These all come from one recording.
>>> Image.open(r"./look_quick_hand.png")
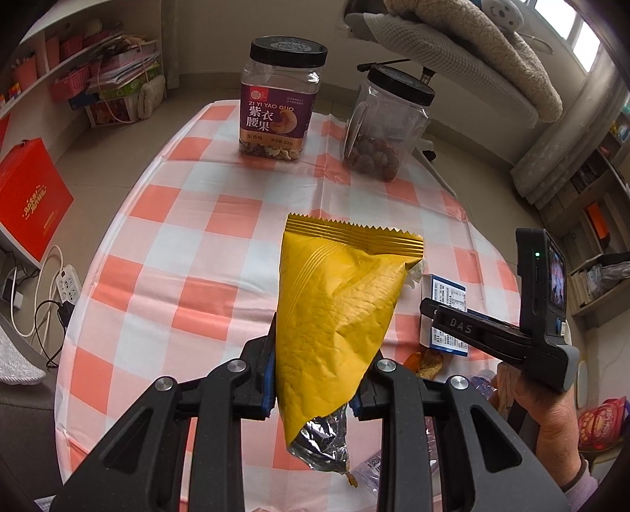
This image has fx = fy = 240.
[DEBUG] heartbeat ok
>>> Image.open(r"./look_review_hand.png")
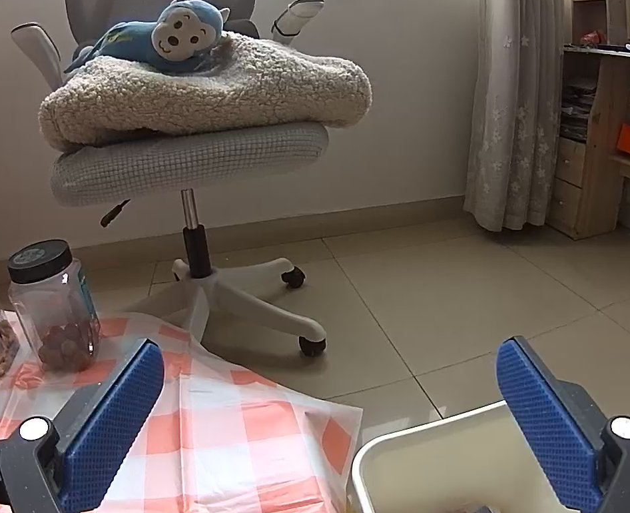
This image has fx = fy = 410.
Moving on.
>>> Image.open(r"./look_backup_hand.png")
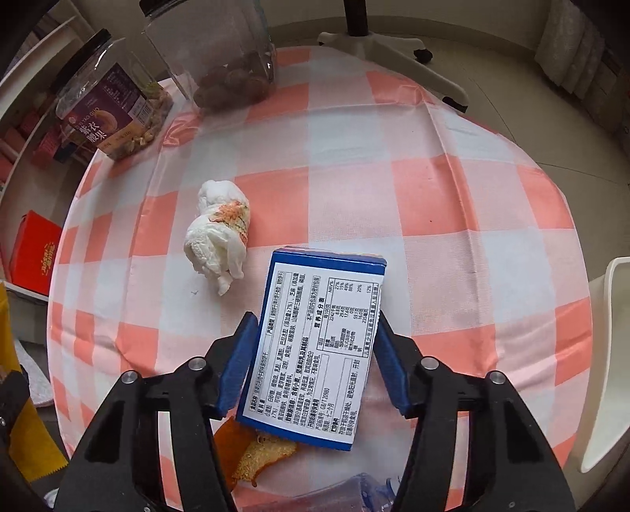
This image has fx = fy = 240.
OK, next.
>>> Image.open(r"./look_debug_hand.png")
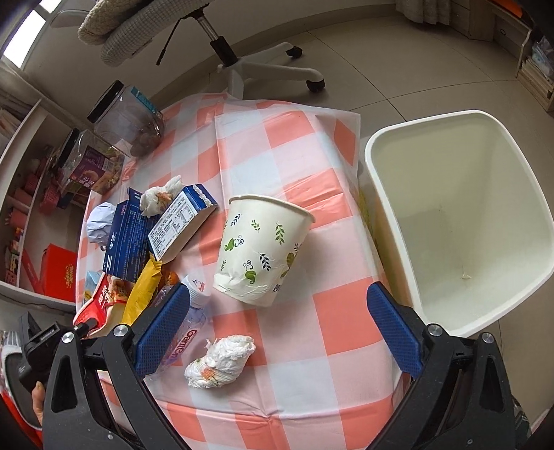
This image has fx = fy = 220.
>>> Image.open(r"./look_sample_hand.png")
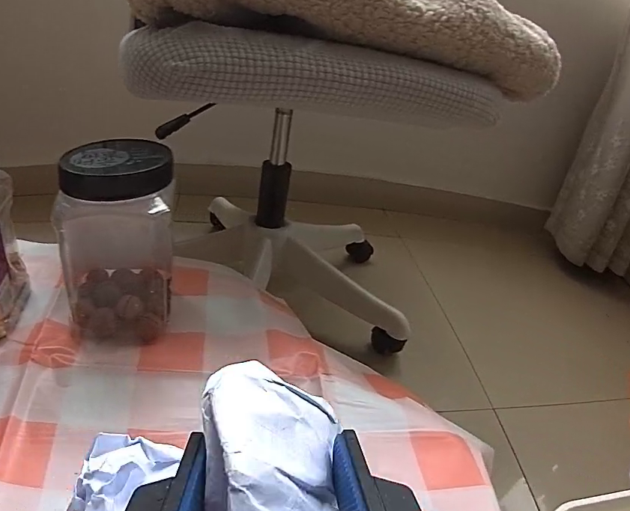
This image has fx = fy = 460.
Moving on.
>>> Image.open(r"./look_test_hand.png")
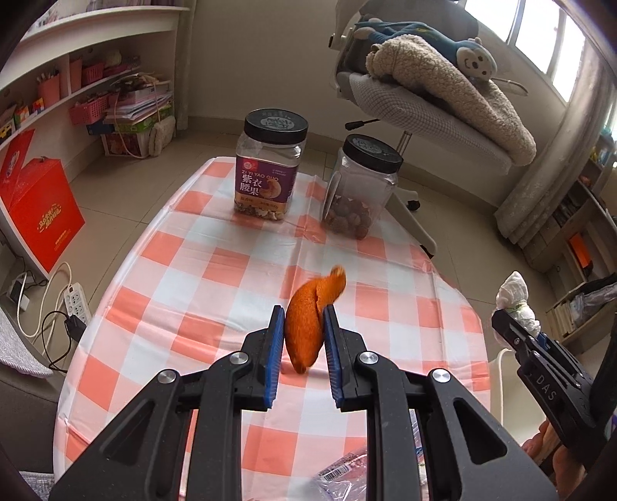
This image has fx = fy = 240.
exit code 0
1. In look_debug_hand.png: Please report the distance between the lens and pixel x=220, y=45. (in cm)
The camera is 50.4 cm from pixel x=220, y=45.
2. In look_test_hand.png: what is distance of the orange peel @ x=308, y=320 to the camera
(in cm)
It's 11.2 cm away.
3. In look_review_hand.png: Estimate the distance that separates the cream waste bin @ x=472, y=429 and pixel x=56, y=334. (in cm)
Roughly 51.7 cm.
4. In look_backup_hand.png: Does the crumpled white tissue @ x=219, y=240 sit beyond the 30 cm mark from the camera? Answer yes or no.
no
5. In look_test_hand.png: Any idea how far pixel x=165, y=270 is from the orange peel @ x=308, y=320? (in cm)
It comes to 27.8 cm.
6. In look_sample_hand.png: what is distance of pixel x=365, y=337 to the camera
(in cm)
Depth: 85.2 cm.
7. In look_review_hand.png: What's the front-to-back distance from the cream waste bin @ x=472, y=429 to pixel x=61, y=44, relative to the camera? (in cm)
Around 61.3 cm deeper.
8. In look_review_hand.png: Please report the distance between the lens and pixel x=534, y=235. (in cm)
Close to 139.5 cm.
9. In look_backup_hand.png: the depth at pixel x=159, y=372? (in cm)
13.3 cm.
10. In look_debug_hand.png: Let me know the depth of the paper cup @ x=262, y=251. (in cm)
Roughly 15.6 cm from the viewpoint.
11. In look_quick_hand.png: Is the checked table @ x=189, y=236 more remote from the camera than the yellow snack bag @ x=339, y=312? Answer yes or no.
yes
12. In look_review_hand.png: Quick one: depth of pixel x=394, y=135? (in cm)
It's 141.5 cm away.
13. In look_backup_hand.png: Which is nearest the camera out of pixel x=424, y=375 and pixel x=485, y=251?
Pixel x=424, y=375 sits closer.
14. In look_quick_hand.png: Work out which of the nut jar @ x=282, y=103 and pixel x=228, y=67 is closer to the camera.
That would be the nut jar @ x=282, y=103.
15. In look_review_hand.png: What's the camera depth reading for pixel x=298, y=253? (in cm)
The camera is 138.0 cm from pixel x=298, y=253.
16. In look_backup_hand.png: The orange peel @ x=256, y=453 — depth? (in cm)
Roughly 10.2 cm from the viewpoint.
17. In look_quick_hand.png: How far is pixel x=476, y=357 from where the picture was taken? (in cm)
I'd estimate 23.7 cm.
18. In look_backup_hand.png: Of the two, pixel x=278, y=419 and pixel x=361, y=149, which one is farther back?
My answer is pixel x=361, y=149.
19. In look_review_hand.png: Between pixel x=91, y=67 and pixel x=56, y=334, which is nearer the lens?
Pixel x=56, y=334 is closer to the camera.
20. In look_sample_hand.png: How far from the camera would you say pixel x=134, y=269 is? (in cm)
I'd say 34.9 cm.
